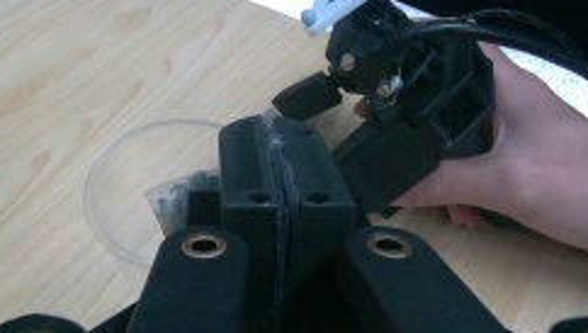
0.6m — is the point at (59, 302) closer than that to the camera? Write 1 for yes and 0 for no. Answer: 1
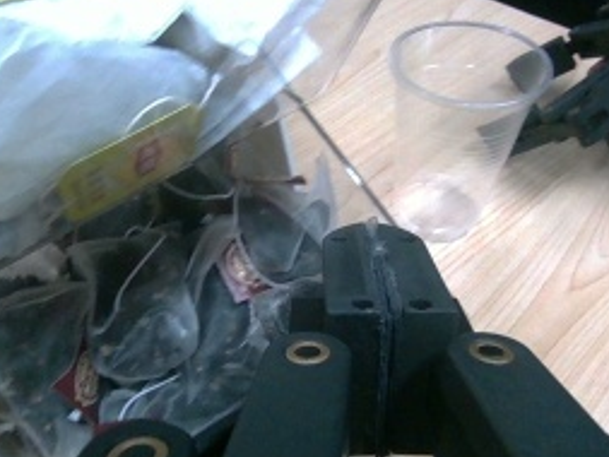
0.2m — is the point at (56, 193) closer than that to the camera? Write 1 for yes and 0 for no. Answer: 1
